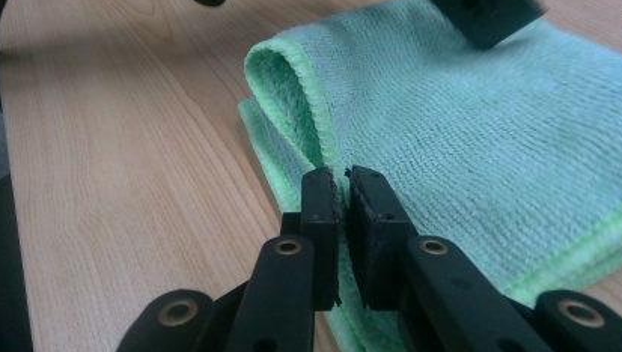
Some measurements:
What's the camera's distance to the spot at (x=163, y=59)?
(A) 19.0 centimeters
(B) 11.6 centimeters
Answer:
A
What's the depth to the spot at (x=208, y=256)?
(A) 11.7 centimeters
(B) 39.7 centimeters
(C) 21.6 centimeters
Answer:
A
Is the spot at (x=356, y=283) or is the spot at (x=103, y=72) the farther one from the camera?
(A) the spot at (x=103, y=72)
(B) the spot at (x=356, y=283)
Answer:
A
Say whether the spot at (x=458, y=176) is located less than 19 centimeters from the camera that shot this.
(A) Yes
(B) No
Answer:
A
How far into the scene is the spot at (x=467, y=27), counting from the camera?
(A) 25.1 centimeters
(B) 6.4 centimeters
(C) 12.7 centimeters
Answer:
C
